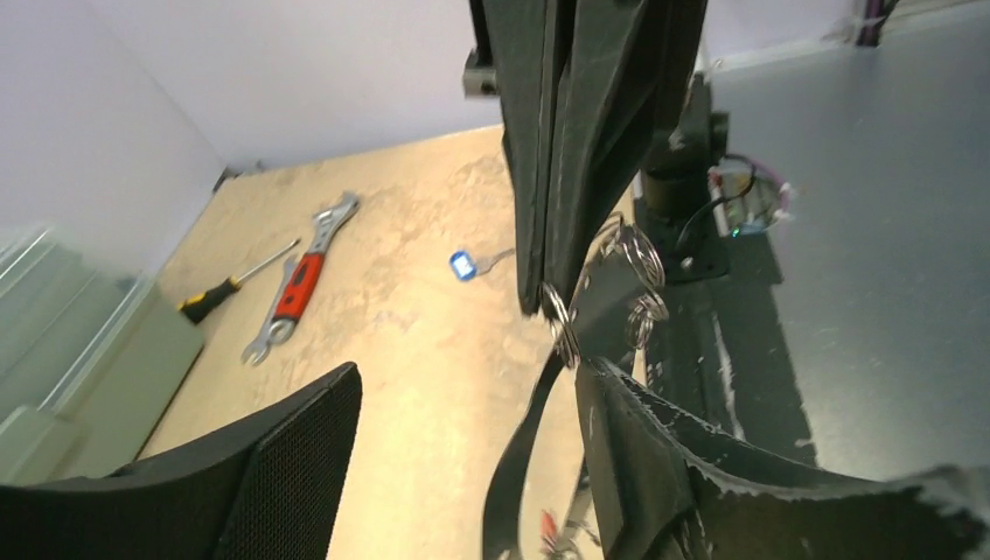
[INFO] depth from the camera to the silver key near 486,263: 22.6 inches.
